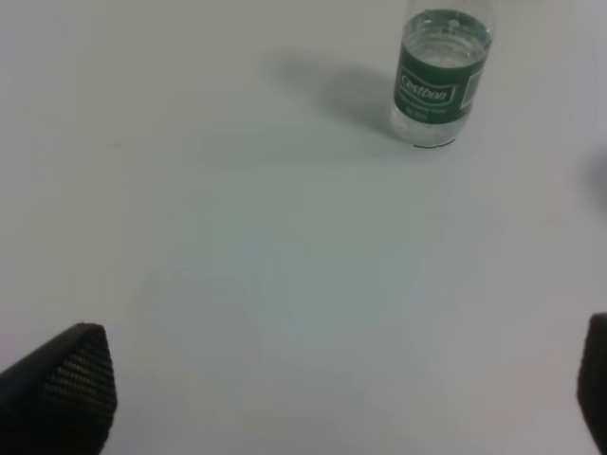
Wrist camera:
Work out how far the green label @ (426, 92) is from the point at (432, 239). 3.8 in
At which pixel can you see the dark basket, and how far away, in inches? Not in frame
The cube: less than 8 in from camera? Not visible
